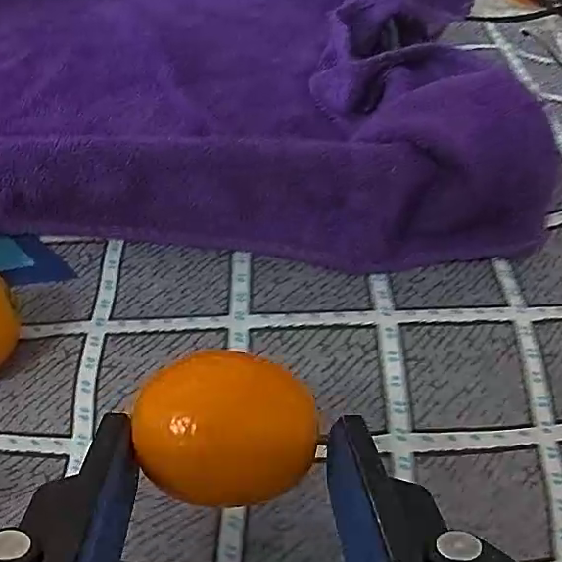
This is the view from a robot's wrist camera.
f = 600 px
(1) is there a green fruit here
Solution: nope
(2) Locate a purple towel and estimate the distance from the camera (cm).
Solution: (124, 82), 25.9 cm
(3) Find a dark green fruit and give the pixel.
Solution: no dark green fruit in view
